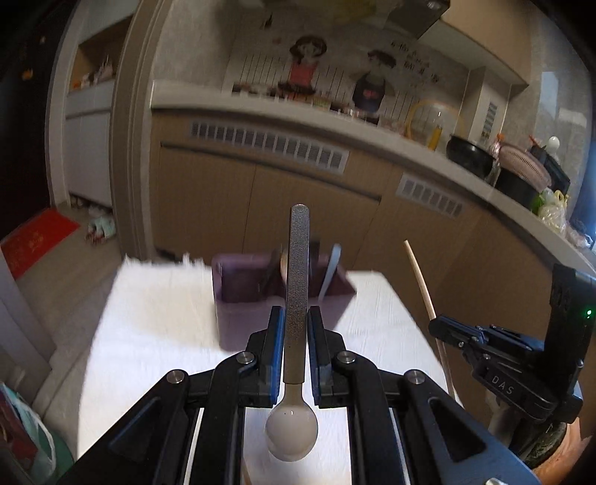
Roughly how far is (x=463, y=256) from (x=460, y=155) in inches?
15.85

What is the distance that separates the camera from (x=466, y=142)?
601mm

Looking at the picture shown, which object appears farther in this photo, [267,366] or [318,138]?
[318,138]

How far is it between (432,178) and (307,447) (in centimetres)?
80.5

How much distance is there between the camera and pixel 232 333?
26.4 centimetres

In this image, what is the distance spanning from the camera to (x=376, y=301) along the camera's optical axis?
1.526ft

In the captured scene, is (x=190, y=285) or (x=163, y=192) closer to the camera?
(x=190, y=285)

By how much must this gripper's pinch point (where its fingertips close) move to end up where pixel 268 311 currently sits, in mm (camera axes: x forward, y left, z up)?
(124, 33, -31)

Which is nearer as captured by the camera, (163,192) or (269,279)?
(269,279)

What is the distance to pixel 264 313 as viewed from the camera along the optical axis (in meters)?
0.257

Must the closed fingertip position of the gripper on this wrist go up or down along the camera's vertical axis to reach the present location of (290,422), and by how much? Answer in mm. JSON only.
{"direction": "down", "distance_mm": 56}

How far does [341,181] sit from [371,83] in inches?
29.84

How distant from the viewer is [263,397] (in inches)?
2.60

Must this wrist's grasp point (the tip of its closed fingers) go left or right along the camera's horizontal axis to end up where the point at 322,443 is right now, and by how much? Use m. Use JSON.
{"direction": "right", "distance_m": 0.032}

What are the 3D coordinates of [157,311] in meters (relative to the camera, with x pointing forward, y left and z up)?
(0.309, 0.223, -0.092)

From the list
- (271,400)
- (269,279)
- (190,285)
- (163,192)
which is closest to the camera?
(271,400)

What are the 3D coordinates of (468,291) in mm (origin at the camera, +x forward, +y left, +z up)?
(699, -664, -148)

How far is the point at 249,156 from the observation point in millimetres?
734

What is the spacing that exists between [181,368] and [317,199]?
26.06 inches

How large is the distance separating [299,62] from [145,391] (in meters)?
1.450

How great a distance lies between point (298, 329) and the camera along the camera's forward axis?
11.6 centimetres

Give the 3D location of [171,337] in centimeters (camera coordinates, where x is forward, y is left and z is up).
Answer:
(28.3, 18.3, -12.2)

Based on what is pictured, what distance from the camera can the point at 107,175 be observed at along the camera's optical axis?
1028 millimetres

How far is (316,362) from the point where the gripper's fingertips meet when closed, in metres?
0.049

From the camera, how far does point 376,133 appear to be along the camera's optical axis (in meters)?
0.596

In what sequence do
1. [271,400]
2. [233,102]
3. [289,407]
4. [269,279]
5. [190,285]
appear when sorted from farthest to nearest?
[233,102] > [190,285] > [269,279] > [289,407] > [271,400]
